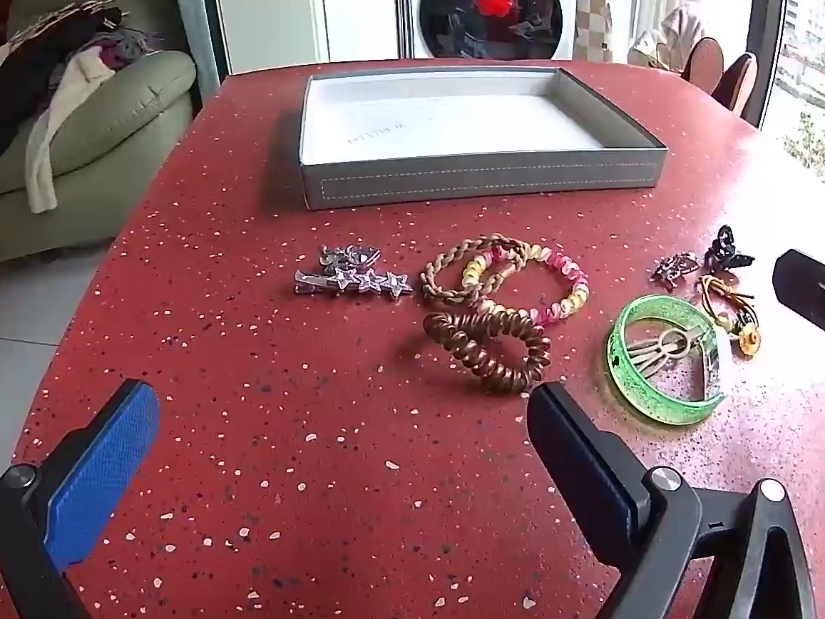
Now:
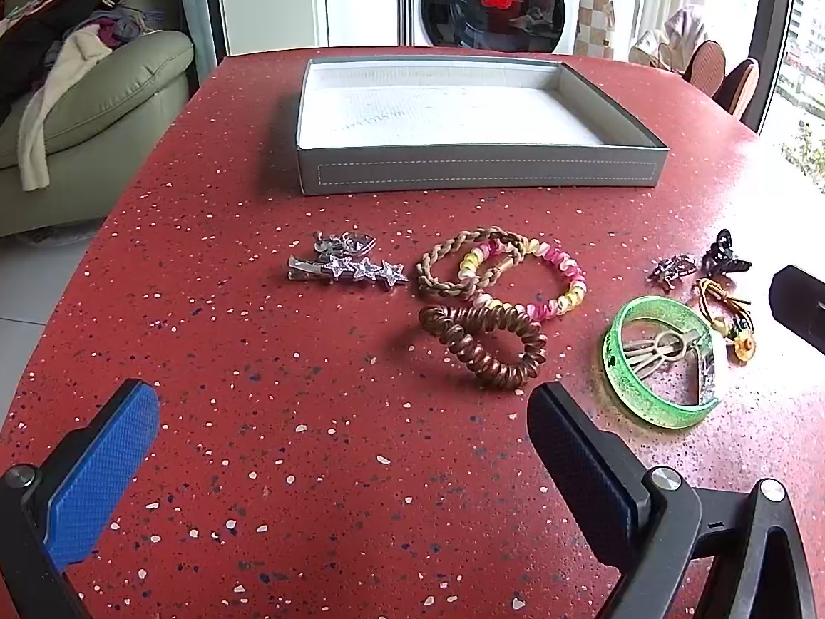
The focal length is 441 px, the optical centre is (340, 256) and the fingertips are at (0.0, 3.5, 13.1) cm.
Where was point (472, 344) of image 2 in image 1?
[476, 349]
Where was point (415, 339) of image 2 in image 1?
[421, 346]
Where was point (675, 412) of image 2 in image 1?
[681, 409]
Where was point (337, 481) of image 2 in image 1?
[348, 488]
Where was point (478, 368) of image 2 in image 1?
[483, 372]
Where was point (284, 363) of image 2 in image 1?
[293, 374]
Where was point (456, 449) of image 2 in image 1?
[464, 453]
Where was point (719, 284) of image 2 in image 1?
[722, 280]
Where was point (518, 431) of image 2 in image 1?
[524, 433]
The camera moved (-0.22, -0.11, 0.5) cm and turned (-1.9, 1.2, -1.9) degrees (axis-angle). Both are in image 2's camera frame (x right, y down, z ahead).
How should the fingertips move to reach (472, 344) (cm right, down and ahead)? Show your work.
In image 1: (476, 349)
Lens distortion: too large to triangulate
Depth by eye: about 17.7 cm
Right of the camera: about 5.5 cm
Down from the camera: about 3.7 cm
Offset = (right, down, depth) - fingertips = (5.5, 3.7, 17.7) - (0.0, 3.5, 13.1) = (5.5, 0.2, 4.6) cm
Would the fingertips close on that exact spot? no
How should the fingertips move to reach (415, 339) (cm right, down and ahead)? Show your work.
In image 1: (421, 346)
Lens distortion: small
Without the rotation = (421, 346) rotated by (1.9, -1.2, 1.9) degrees = (408, 333)
Parallax in x = 408 - 415 = -7 px, too small to triangulate
Depth by eye: about 20.5 cm
Right of the camera = (x - centre x) * depth / focal length = (415 - 340) * 20.5 / 441 = 3.5 cm
Down from the camera = (y - centre y) * depth / focal length = (339 - 256) * 20.5 / 441 = 3.9 cm
Offset = (right, down, depth) - fingertips = (3.5, 3.9, 20.5) - (0.0, 3.5, 13.1) = (3.5, 0.4, 7.4) cm
Would the fingertips close on that exact spot? no
